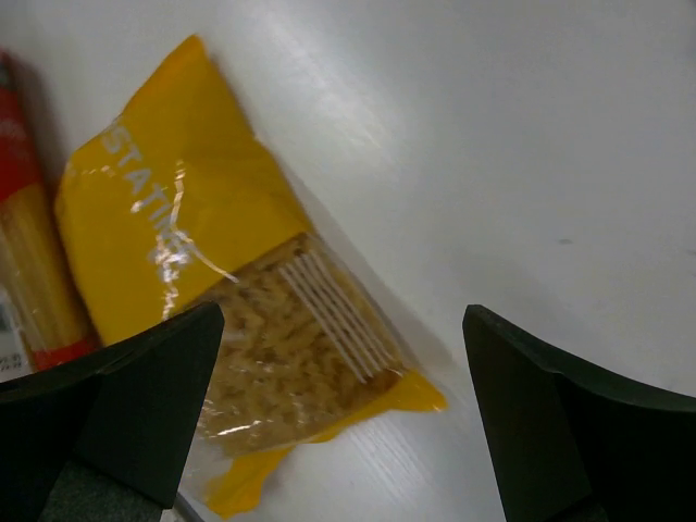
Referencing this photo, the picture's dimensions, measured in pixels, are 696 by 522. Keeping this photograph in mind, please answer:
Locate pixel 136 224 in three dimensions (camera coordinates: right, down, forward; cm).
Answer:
(-13.3, -2.0, 25.6)

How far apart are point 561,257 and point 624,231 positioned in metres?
0.041

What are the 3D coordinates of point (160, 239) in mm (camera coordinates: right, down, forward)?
(-117, -11, 252)

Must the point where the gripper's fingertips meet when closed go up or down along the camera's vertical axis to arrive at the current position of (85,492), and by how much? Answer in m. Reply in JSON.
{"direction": "down", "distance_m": 0.024}

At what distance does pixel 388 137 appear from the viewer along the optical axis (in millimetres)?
278

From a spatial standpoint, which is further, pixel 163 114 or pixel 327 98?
pixel 327 98

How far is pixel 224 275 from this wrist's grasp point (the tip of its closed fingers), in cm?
12.4

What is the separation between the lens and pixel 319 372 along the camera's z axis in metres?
0.256

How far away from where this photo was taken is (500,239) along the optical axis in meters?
0.276

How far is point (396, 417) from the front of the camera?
11.84 inches

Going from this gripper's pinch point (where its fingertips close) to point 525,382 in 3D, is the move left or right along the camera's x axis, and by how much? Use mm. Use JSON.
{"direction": "right", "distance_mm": 43}

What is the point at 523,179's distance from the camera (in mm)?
270

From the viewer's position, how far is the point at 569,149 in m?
0.264

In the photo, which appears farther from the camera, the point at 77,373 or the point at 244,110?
the point at 244,110

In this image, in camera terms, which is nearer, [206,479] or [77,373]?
[77,373]

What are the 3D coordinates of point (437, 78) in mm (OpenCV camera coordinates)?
(51, -114, 270)

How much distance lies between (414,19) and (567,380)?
25.5 cm

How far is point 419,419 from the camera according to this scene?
0.980 ft

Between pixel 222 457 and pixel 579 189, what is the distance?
279 mm

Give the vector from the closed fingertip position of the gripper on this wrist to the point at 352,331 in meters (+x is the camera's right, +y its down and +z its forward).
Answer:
(0.003, 0.025, 0.111)

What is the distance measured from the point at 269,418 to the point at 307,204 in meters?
0.139

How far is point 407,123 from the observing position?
27.6cm

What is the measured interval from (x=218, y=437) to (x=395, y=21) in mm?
283

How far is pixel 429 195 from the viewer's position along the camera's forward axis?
0.916 ft

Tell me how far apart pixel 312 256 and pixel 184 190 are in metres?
0.085
